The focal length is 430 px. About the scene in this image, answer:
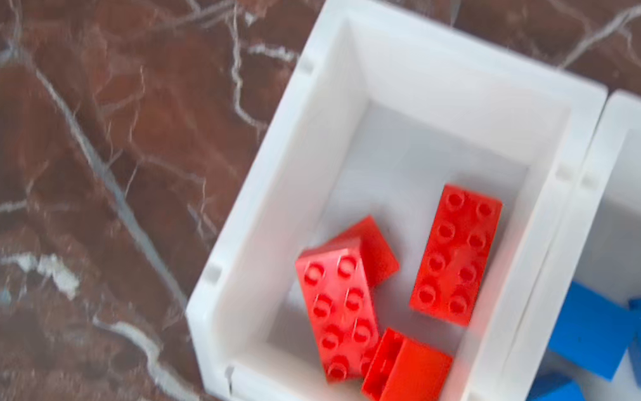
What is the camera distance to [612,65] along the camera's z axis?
0.753 ft

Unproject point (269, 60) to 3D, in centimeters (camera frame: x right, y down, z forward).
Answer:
(-2.9, -7.9, 28.5)

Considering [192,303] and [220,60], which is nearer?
[192,303]

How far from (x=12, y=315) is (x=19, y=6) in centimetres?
19.1

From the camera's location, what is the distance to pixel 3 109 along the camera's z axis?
0.32 m

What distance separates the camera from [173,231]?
0.908 ft

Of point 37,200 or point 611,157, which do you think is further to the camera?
point 37,200

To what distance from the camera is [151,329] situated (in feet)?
0.88

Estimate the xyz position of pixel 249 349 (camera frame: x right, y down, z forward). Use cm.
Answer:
(-3.5, 7.3, 22.5)

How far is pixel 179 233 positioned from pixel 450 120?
17.1 cm

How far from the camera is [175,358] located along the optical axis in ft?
0.85

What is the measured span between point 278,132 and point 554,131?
0.382 ft

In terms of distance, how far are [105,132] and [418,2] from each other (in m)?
0.21

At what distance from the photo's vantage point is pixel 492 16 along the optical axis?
0.25m

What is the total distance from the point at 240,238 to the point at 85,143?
0.17m

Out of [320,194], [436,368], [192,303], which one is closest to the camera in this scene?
[192,303]

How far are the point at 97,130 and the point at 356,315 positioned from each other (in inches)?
8.05

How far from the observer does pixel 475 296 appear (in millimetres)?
204

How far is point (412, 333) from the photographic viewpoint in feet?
0.74

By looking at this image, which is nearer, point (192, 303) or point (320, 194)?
point (192, 303)

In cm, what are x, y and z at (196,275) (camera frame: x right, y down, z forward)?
(-7.0, 4.3, 26.7)

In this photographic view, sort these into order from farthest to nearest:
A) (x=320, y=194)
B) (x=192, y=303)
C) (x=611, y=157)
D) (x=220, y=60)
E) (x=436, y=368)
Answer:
(x=220, y=60) > (x=320, y=194) > (x=436, y=368) > (x=192, y=303) > (x=611, y=157)

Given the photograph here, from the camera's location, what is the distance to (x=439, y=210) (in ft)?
0.71
